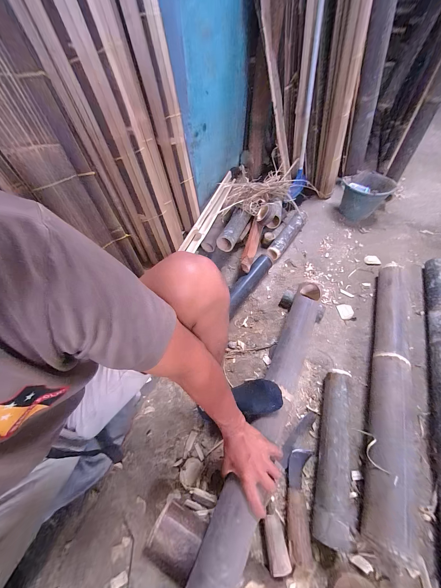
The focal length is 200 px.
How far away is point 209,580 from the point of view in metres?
0.349

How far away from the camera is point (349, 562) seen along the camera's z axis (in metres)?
0.420

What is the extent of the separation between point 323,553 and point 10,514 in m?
0.590

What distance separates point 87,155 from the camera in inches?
23.25

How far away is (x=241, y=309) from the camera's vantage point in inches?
31.67

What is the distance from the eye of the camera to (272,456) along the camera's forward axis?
442 mm

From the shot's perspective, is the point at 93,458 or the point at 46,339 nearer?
the point at 46,339

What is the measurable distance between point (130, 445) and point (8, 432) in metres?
0.461

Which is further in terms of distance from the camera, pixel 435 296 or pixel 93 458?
pixel 435 296

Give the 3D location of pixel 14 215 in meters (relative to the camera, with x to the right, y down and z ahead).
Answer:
(-0.115, -0.044, 0.113)

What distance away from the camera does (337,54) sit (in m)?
0.824

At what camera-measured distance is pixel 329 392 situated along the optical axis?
1.853ft

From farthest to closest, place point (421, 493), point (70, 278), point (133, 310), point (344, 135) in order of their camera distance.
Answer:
point (344, 135)
point (421, 493)
point (133, 310)
point (70, 278)

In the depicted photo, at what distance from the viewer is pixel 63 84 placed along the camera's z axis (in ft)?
1.646

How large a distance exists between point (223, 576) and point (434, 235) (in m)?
1.477

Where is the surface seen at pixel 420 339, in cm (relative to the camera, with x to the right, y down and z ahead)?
(68.7, 15.7, 69.6)

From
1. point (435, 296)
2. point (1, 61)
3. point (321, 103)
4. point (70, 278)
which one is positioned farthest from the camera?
point (321, 103)

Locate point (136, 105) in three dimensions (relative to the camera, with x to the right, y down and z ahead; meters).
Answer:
(-0.256, -0.573, 0.616)

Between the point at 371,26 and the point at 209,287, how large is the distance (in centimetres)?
148.2

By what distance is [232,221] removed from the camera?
2.762ft

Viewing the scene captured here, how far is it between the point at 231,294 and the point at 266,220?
378 mm

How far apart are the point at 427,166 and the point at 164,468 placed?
2529 mm

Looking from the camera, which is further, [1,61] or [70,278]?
[1,61]
